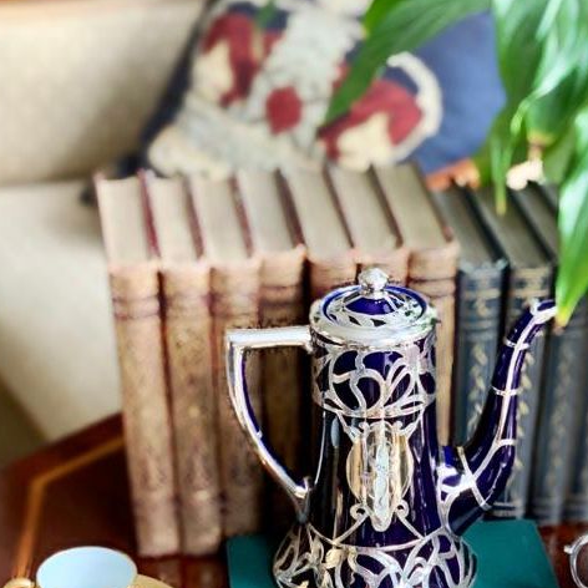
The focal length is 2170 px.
What's the distance to the silver overlay coffee pot from the camera position? Answer: Around 108.9 cm.
How far does the brown leather book at (141, 364) lie from the point of view of this shot? Answer: About 114.2 cm from the camera.
Depth reading at the spot at (427, 497)? Answer: About 111.1 cm.
how about the spot at (153, 491), is it farther than 200 cm from the camera
True or false? Answer: false
